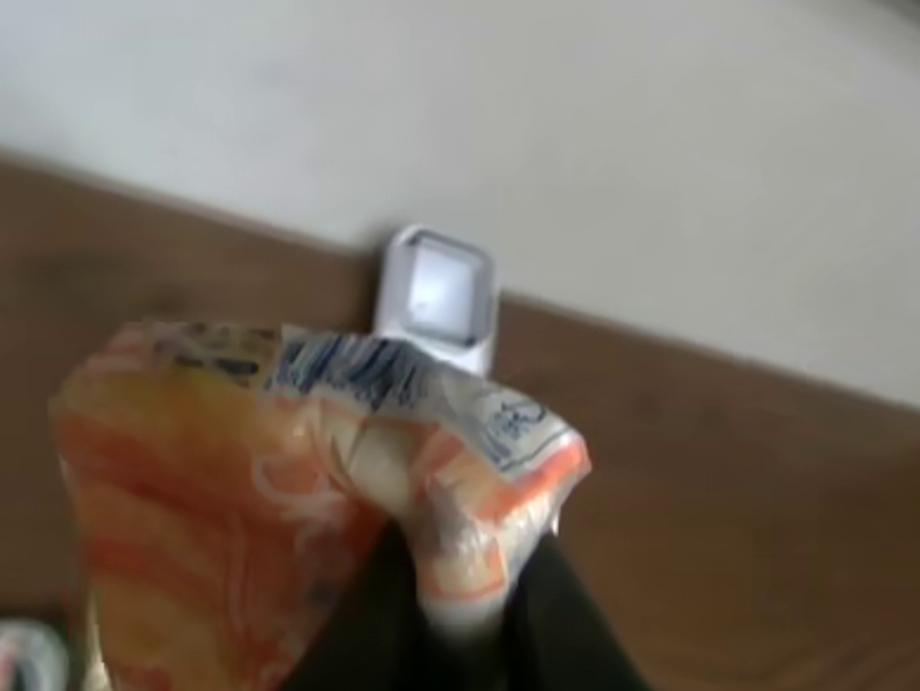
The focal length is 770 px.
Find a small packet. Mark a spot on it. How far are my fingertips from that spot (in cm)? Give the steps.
Where the fingertips would meet: pixel (444, 566), depth ~ 9.5 cm
Small packet: pixel (251, 438), depth ~ 9.1 cm
Forward = object depth - fingertip depth = 9.1 - 9.5 = -0.4 cm
Right of the fingertips ~ -2.3 cm
Down from the fingertips ~ -1.7 cm
Distance = sqrt(forward**2 + right**2 + down**2) = sqrt((-0.4)**2 + (-2.3)**2 + (-1.7)**2) = 2.9 cm
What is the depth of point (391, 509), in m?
0.085
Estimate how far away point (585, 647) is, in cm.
6.3
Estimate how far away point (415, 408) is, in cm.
9.0
